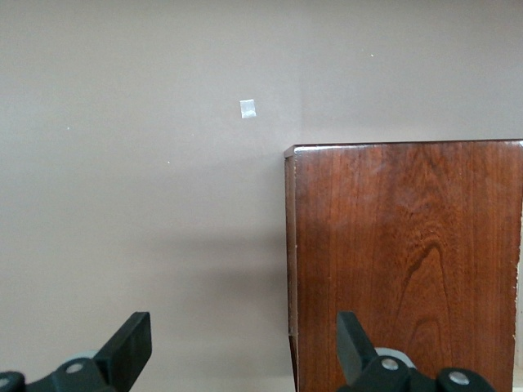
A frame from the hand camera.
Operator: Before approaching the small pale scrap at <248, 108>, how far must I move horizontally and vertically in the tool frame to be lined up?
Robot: Move the gripper 1.8 cm to the left and 18.5 cm up.
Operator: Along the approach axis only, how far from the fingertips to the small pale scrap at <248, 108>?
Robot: Roughly 39.6 cm ahead of the tips.
